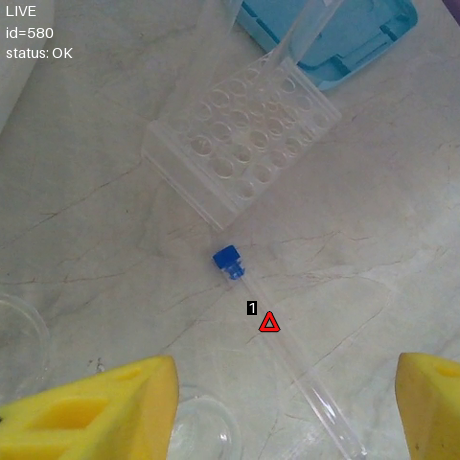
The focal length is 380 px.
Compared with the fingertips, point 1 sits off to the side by 0.4 inches to the left.
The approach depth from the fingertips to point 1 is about 5.1 inches.
